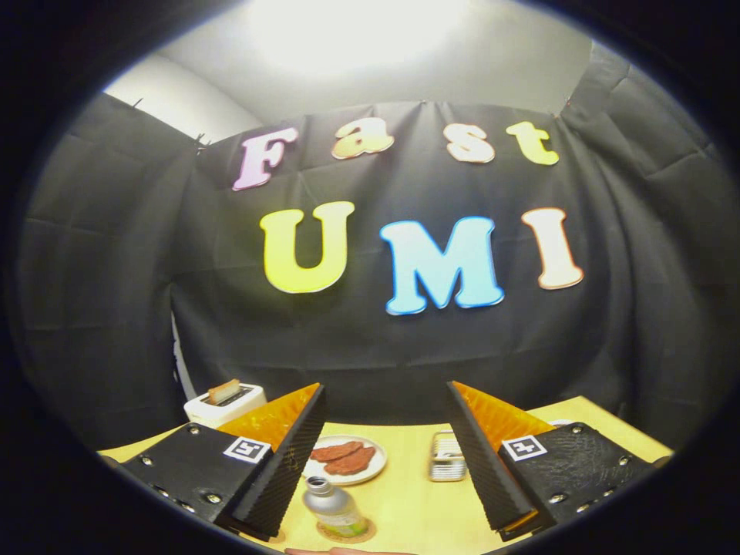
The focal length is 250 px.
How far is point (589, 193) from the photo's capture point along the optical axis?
2.056 feet

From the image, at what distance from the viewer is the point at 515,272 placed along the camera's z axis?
0.66m

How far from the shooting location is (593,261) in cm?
59.5

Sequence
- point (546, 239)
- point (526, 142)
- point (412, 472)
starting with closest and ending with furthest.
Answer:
point (412, 472)
point (546, 239)
point (526, 142)

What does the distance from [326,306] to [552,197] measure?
2.866 feet

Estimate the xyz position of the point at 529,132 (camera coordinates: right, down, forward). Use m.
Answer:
(0.660, -0.721, 0.737)

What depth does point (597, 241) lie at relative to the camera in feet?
1.97

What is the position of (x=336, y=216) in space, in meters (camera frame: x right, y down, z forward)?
(-0.108, -0.221, 0.779)

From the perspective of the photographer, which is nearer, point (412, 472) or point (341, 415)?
point (412, 472)

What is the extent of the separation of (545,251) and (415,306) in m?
0.46

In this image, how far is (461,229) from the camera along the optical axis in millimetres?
710

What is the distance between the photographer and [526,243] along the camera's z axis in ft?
2.19

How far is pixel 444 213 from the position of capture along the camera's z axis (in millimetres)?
729

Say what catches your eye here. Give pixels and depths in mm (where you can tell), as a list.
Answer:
- coaster [347, 532]
- counter [418, 501]
- black-and-white square marker [247, 449]: 59 mm
- toaster [225, 402]: 423 mm
- plate [363, 477]
- cup [446, 456]: 326 mm

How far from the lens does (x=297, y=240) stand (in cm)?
79.0

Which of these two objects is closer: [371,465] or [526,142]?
[371,465]

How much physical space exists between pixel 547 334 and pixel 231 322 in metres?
1.04

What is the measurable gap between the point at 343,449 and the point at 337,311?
0.44 metres
